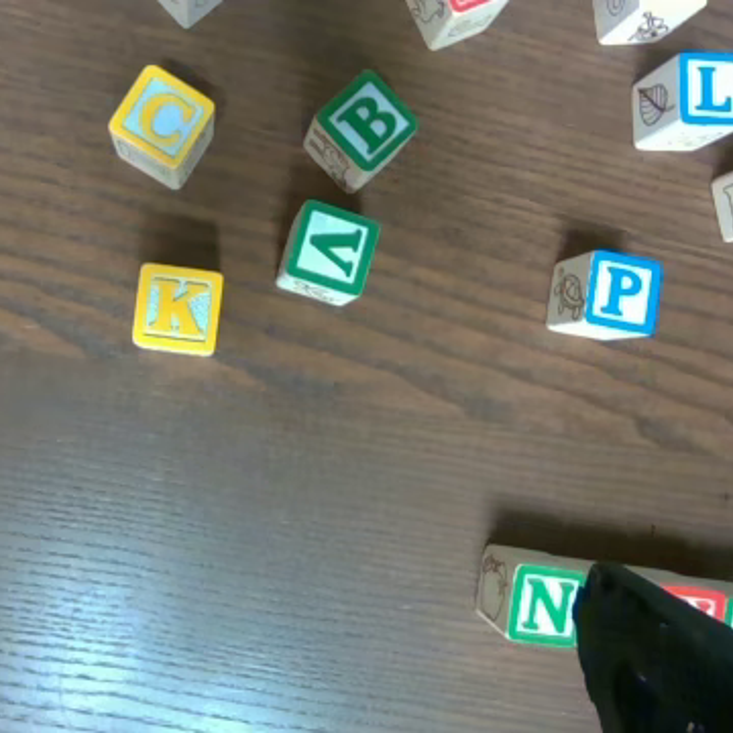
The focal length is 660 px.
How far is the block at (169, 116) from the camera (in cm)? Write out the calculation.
True size ≈ 3.6 cm
Edge pixels: (137, 168), (188, 87)
Apparent size = √((188 - 137)² + (168 - 87)²) = 96 px
Depth = focal length × true size / apparent size = 660 × 3.6 / 96 = 24.8 cm
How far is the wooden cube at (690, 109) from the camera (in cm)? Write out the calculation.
True size ≈ 3.9 cm
Edge pixels: (690, 53), (690, 149)
Apparent size = 149 - 53 = 96 px
Depth = focal length × true size / apparent size = 660 × 3.9 / 96 = 26.8 cm
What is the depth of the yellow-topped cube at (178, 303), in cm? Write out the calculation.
True size ≈ 3.0 cm
Edge pixels: (172, 350), (183, 269)
Apparent size = √((183 - 172)² + (350 - 269)²) = 82 px
Depth = focal length × true size / apparent size = 660 × 3.0 / 82 = 24.1 cm
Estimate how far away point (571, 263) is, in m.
0.275
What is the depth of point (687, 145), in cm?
28.9
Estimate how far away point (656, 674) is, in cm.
7.7
